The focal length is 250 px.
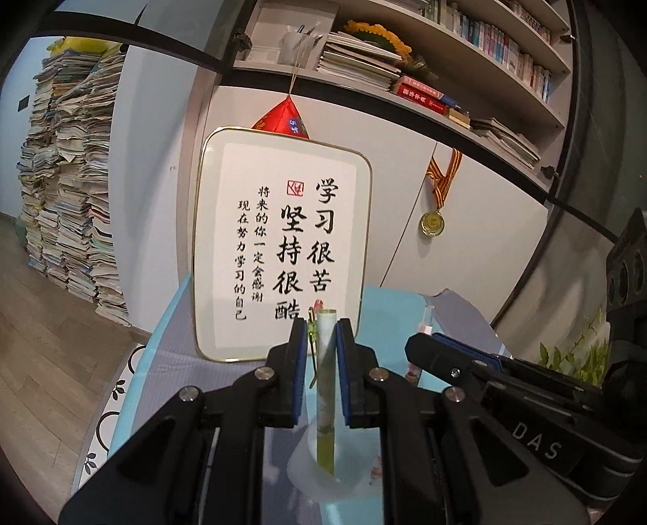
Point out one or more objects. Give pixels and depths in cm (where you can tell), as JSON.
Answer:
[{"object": "translucent white cup", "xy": [307, 465]}, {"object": "gold medal", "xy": [432, 221], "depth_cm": 56.1}, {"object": "pale green pen", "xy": [326, 364], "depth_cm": 11.1}, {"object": "gold-rimmed framed calligraphy board", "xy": [283, 242], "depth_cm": 24.5}]

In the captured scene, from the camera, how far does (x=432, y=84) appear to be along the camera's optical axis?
0.557 meters

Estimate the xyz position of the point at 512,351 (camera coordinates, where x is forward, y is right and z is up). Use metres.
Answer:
(0.718, 0.735, -0.347)

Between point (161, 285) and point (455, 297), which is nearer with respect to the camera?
point (455, 297)

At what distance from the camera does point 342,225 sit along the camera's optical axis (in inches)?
10.67

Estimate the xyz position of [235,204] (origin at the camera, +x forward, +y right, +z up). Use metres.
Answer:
(0.219, -0.084, 0.056)

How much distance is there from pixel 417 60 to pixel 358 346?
2.442ft

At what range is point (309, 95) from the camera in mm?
438

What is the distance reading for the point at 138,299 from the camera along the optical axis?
23.30 inches

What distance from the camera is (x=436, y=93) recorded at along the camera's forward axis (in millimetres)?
431

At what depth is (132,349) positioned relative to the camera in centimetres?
64.6

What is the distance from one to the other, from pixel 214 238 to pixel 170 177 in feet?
1.147

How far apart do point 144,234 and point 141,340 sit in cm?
44.4

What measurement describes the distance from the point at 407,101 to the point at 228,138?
1.443 feet

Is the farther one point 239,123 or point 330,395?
point 239,123

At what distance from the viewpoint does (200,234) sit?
208mm

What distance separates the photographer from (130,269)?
0.538 m

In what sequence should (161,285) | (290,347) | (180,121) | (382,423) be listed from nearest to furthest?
(382,423)
(290,347)
(180,121)
(161,285)
